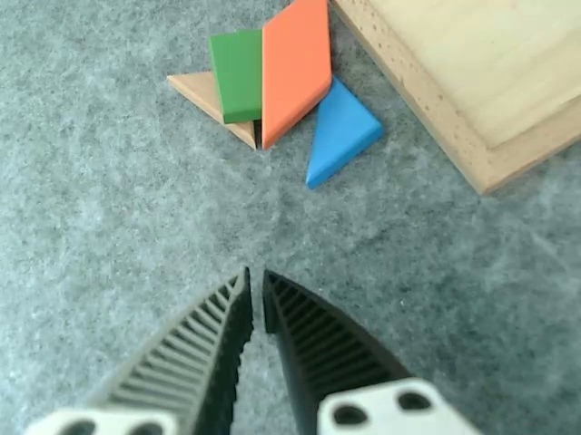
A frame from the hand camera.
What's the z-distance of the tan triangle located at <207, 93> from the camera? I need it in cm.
around 15 cm
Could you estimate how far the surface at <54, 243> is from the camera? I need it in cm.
around 16 cm
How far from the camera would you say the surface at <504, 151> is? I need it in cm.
around 13 cm
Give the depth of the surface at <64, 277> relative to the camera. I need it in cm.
around 16 cm
